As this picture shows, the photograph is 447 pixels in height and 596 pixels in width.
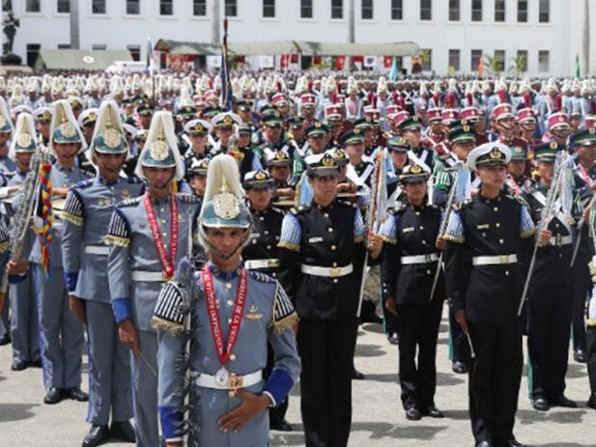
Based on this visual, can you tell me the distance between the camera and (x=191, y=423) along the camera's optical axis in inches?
232

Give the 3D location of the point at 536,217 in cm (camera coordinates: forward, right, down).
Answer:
(1104, 189, -5)

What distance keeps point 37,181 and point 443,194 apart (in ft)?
17.4

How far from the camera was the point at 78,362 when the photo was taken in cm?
1101

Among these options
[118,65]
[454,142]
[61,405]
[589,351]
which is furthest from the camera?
[118,65]

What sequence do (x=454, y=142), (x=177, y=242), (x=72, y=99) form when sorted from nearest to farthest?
(x=177, y=242), (x=454, y=142), (x=72, y=99)

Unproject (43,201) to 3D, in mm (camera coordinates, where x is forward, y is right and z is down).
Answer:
(10351, -1869, -164)

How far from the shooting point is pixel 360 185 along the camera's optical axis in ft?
44.5

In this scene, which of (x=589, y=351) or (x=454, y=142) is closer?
(x=589, y=351)

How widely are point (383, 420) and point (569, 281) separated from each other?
2.16m

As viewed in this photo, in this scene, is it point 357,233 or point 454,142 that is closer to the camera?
point 357,233

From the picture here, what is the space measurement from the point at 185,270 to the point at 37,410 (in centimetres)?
494

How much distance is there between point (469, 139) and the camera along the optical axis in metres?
13.2

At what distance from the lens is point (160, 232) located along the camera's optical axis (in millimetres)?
8633

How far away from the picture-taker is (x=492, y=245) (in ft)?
30.5

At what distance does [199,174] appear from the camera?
34.4 feet

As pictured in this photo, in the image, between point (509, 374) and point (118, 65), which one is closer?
point (509, 374)

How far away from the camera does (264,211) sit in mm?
9652

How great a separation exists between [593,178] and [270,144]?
581 cm

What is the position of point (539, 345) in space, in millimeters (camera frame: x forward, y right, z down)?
(10589, 1836, 926)

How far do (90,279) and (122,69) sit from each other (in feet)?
141

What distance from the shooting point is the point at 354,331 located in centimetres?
906

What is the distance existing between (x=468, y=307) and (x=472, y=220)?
1.91 feet
